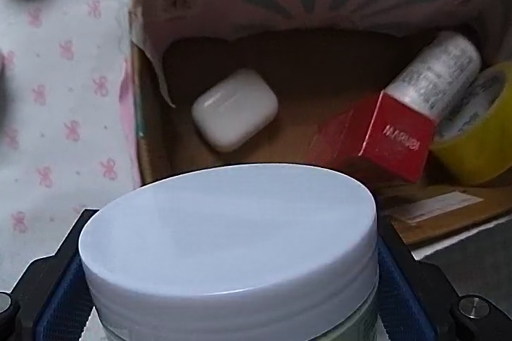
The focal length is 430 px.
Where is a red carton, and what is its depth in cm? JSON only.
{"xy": [385, 136], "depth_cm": 22.5}
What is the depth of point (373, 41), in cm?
34.4
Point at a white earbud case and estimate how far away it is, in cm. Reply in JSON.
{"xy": [235, 110], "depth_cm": 29.5}
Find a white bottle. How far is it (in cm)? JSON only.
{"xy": [437, 72], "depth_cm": 30.0}
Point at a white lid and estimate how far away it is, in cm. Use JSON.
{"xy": [237, 311], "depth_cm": 6.3}
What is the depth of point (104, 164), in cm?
29.6
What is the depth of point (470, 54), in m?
0.30
